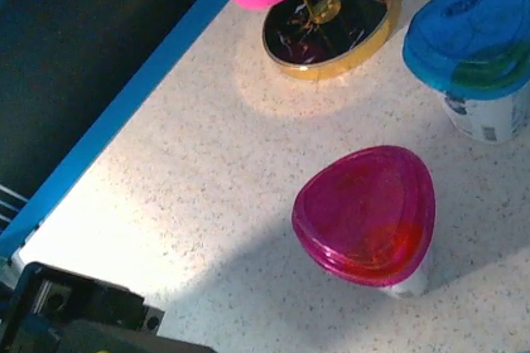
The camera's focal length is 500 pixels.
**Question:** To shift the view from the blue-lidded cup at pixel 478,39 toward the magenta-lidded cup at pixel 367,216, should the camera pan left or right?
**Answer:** left

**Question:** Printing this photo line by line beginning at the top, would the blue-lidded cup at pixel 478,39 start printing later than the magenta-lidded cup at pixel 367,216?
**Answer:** no

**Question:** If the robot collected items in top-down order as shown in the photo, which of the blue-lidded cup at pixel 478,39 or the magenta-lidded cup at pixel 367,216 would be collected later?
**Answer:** the magenta-lidded cup

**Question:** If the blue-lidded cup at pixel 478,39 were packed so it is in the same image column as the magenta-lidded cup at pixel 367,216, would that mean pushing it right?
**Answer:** no

